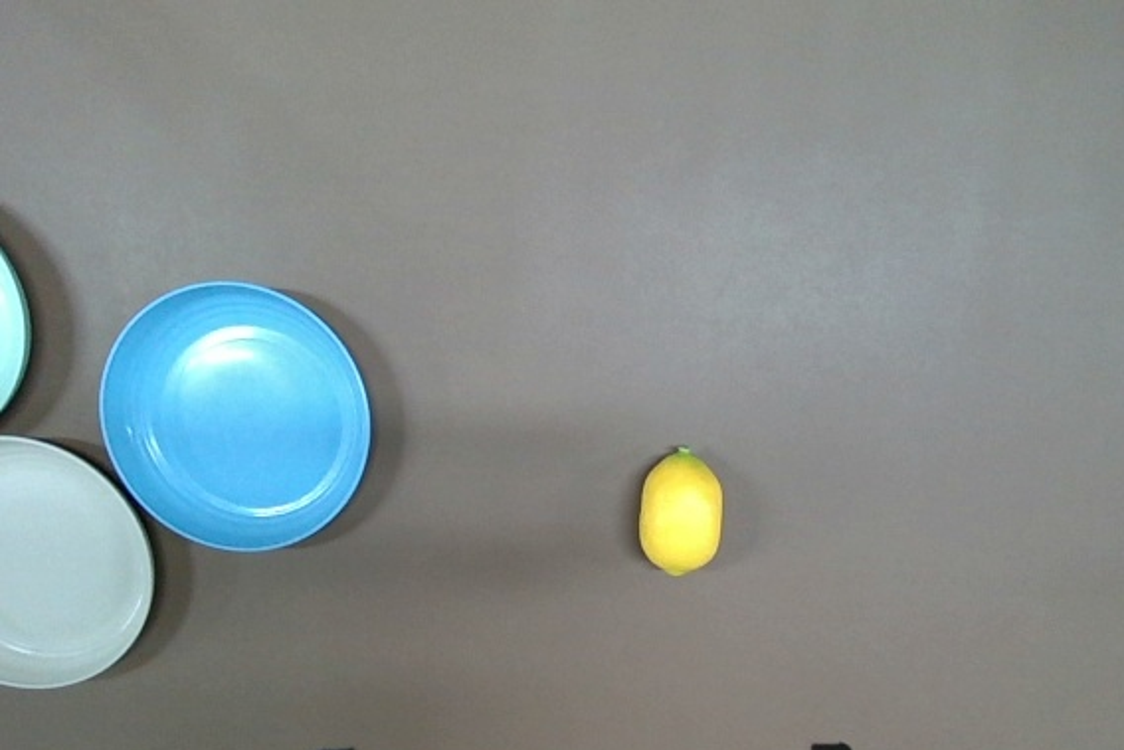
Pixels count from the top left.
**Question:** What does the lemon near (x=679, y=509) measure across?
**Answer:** Best guess: 5.7 cm.

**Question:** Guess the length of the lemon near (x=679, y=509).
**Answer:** Best guess, 9.0 cm.

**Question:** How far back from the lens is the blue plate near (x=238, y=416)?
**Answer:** About 57.5 cm.

